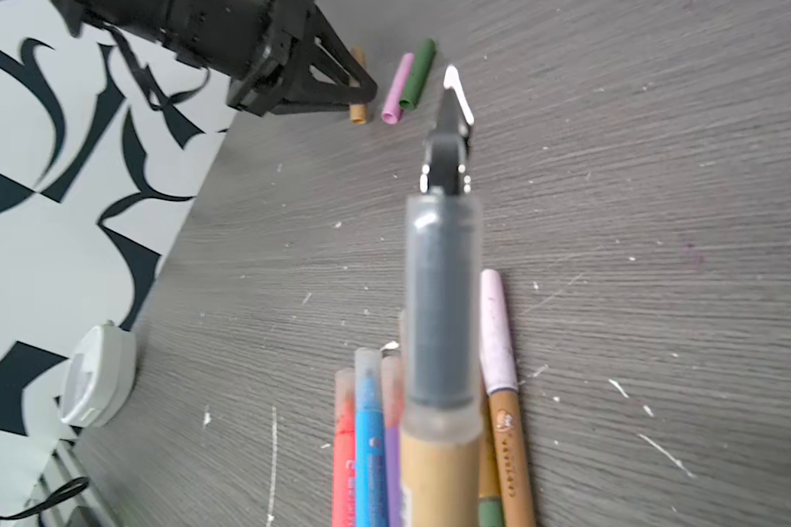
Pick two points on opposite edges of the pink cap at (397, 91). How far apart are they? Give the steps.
Real size ≈ 6.0 cm
Edge pixels: (388, 122), (410, 52)
Apparent size = √((410 - 388)² + (122 - 52)²) = 73 px
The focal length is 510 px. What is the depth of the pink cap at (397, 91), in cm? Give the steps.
Depth = focal length · real size / apparent size = 510 · 6.0 / 73 = 41.9 cm
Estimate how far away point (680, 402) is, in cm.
17.1
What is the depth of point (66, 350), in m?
0.659
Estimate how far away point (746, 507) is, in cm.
14.7
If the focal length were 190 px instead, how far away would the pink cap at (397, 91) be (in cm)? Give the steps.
Depth = focal length · real size / apparent size = 190 · 6.0 / 73 = 15.6 cm
